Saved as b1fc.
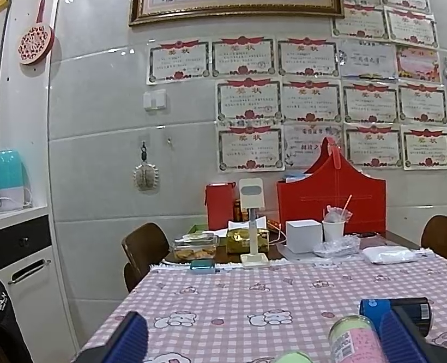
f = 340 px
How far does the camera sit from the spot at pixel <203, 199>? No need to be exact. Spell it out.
one hundred forty-four centimetres
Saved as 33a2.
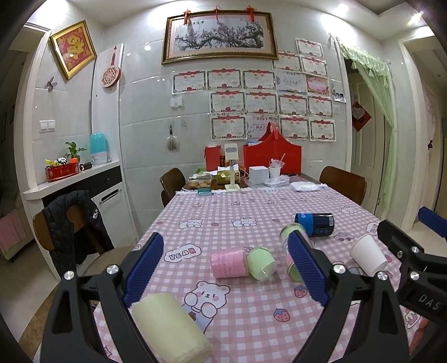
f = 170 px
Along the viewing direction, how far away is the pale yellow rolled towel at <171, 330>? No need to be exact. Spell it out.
fifteen centimetres
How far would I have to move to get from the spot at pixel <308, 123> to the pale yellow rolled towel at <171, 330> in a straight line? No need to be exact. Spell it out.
one hundred fifty-three centimetres
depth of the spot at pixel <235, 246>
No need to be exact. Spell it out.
forty-three centimetres
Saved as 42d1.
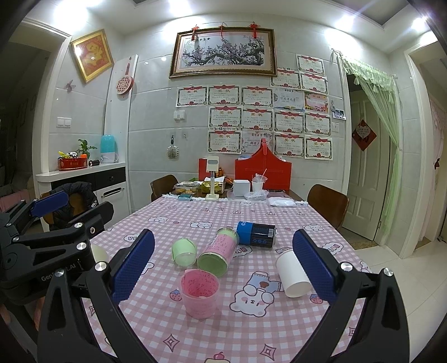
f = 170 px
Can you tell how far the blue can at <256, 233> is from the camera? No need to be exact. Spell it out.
forty-five centimetres
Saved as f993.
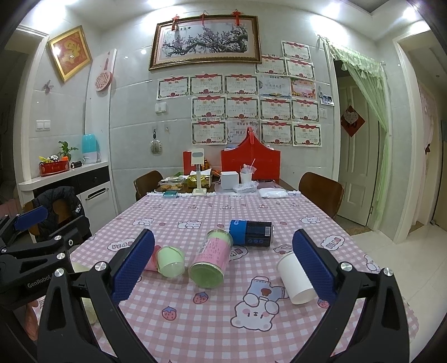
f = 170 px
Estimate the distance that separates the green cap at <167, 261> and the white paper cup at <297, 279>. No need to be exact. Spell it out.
twenty-four centimetres
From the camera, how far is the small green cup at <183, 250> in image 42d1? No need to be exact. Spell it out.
thirty-six centimetres
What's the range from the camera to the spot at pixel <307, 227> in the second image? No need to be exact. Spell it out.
forty-one centimetres
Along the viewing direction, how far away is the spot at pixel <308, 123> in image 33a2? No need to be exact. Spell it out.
one hundred twenty-six centimetres
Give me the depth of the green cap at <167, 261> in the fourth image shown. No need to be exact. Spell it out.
thirty centimetres
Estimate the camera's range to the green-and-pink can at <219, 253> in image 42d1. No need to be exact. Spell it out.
thirty-three centimetres
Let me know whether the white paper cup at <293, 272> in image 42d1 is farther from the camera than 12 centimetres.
yep
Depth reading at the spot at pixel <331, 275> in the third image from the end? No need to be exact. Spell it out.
seven centimetres
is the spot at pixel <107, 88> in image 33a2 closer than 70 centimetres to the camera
nope
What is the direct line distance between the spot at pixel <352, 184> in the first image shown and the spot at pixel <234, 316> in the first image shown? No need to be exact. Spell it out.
seventy-nine centimetres
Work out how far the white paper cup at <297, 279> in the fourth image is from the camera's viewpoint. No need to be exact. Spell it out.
twenty-four centimetres
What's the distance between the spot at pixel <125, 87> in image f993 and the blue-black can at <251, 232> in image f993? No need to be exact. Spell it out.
one hundred sixty-three centimetres
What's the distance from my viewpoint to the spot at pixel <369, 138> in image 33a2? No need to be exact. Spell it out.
one hundred sixty-one centimetres
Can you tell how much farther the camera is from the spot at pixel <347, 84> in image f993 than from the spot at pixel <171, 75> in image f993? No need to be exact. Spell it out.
thirty-nine centimetres
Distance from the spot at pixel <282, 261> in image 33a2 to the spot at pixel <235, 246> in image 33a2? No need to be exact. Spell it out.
thirteen centimetres
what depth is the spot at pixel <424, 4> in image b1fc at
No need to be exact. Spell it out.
one hundred thirty-one centimetres
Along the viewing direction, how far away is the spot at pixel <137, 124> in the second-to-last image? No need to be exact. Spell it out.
one hundred forty-seven centimetres
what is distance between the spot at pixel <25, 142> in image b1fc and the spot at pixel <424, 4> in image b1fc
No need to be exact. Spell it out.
two hundred ten centimetres
